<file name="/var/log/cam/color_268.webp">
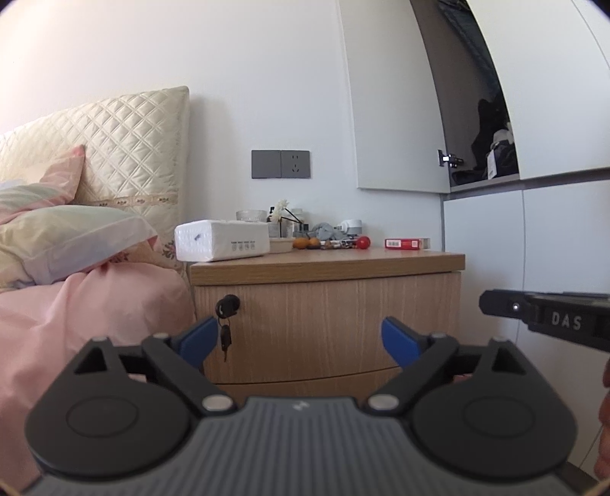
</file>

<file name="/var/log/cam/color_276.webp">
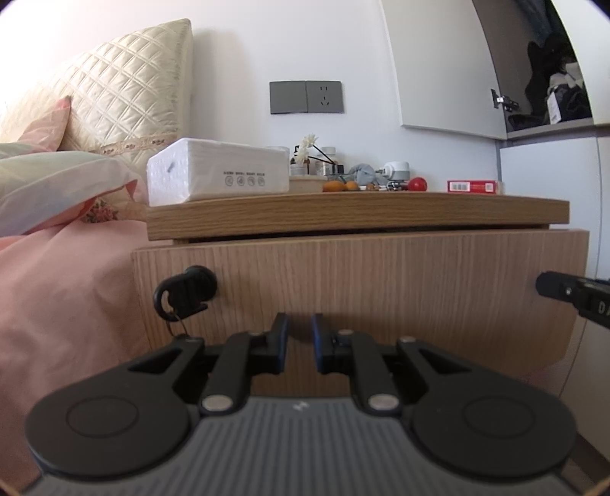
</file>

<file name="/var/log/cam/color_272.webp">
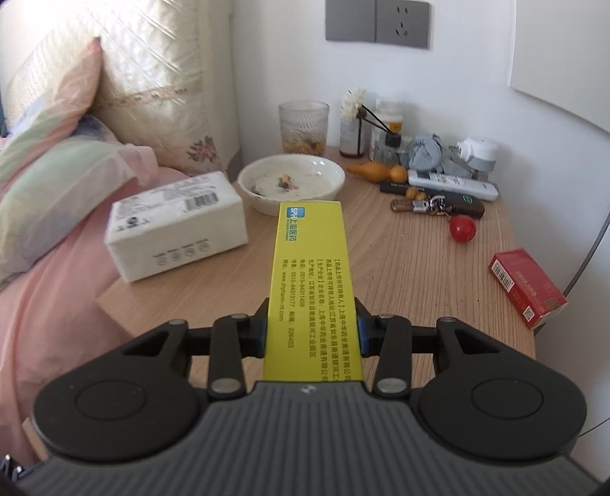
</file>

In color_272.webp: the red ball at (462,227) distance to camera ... 0.278m
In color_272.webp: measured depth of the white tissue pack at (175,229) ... 0.234m
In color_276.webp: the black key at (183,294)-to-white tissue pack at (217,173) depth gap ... 0.104m
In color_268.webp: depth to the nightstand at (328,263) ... 0.358m
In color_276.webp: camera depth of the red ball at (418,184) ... 0.420m
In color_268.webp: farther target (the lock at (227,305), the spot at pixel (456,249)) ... The spot at pixel (456,249)
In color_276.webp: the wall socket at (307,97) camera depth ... 0.592m
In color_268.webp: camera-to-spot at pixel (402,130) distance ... 0.832m
